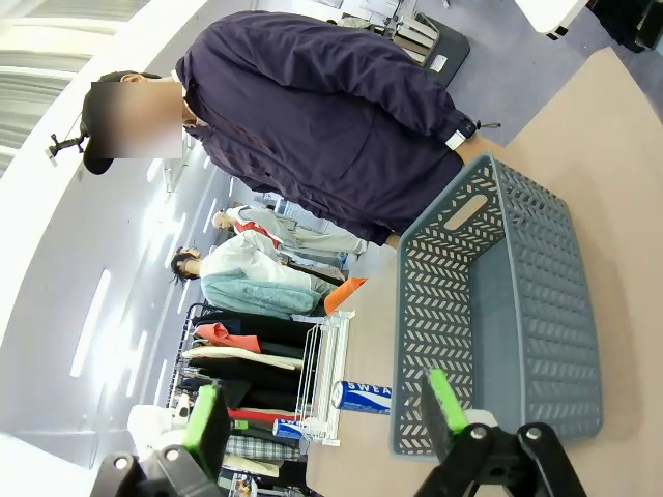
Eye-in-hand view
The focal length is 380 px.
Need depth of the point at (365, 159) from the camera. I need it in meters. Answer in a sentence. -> From where the picture was taken, the point at (365, 159) is about 0.683 m away.
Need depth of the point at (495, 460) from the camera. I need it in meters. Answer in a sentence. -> From where the picture was taken, the point at (495, 460) is about 0.083 m away.
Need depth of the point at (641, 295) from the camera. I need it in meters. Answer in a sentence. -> From where the picture was taken, the point at (641, 295) is about 0.249 m away.
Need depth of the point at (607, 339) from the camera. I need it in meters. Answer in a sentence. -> From where the picture was taken, the point at (607, 339) is about 0.277 m away.
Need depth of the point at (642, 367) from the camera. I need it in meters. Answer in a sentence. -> From where the picture was taken, the point at (642, 367) is about 0.229 m away.
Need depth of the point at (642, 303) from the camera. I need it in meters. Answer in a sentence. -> From where the picture was taken, the point at (642, 303) is about 0.246 m away.
